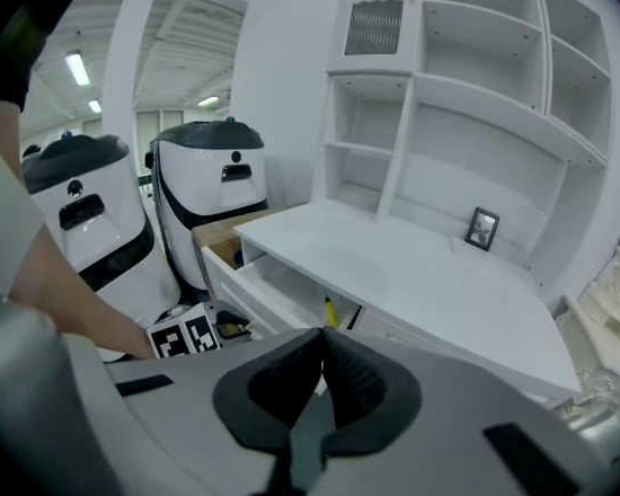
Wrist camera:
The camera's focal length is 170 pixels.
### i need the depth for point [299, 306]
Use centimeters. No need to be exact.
About 52 centimeters

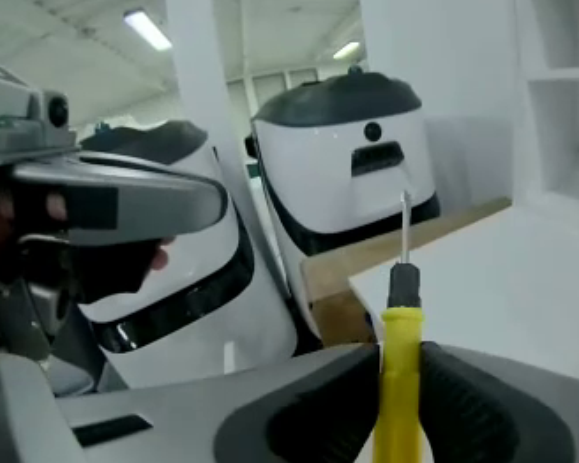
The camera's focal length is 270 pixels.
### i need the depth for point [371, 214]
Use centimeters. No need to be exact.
About 76 centimeters

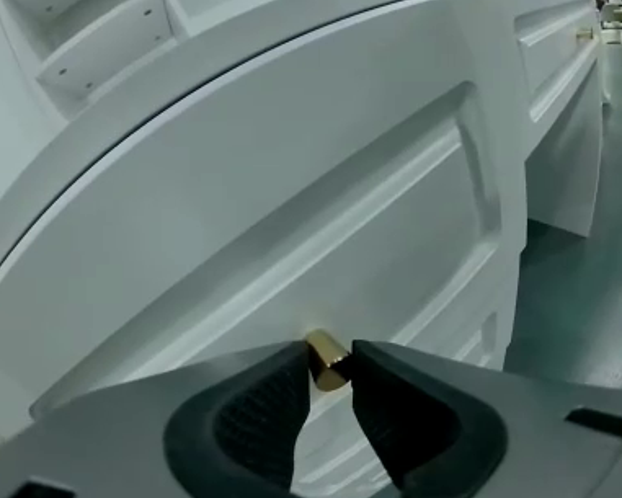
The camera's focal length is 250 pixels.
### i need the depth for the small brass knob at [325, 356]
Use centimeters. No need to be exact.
About 11 centimeters

